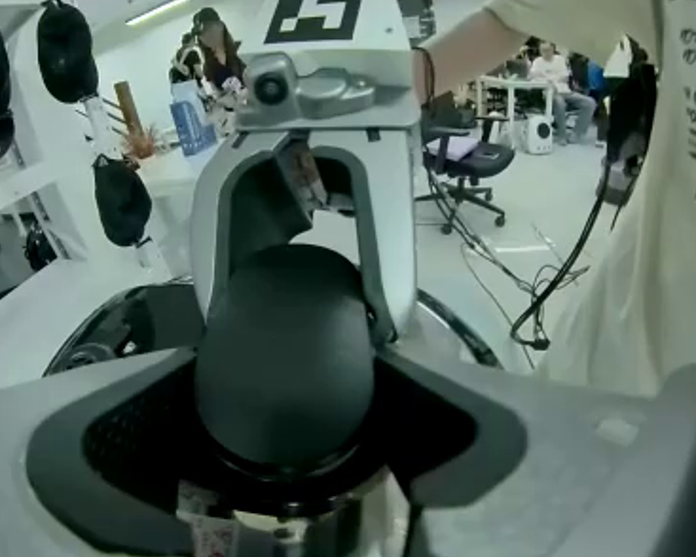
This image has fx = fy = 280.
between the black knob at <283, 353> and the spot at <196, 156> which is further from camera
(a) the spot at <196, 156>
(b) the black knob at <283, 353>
a

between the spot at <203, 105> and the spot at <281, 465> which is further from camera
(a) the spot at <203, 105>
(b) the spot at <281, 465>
a

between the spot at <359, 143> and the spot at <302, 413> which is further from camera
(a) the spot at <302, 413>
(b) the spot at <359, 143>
b

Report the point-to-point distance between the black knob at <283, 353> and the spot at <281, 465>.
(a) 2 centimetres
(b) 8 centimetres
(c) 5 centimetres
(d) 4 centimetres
d

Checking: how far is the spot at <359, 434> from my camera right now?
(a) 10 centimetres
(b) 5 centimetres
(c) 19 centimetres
a

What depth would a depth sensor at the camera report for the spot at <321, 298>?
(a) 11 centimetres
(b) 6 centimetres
a

